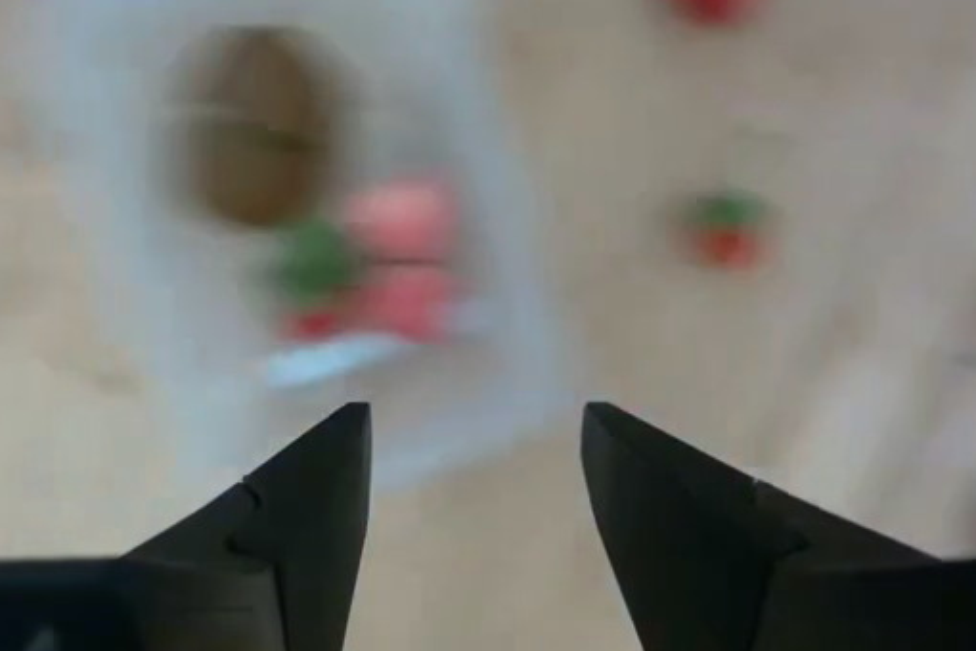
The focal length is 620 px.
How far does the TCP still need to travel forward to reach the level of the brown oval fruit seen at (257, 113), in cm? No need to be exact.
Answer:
About 10 cm.
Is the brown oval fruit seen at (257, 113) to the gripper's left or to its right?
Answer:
Left, no doubt.
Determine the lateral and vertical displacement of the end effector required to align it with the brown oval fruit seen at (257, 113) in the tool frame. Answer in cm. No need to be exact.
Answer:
It's 6 cm to the left and 5 cm up in the gripper's frame.
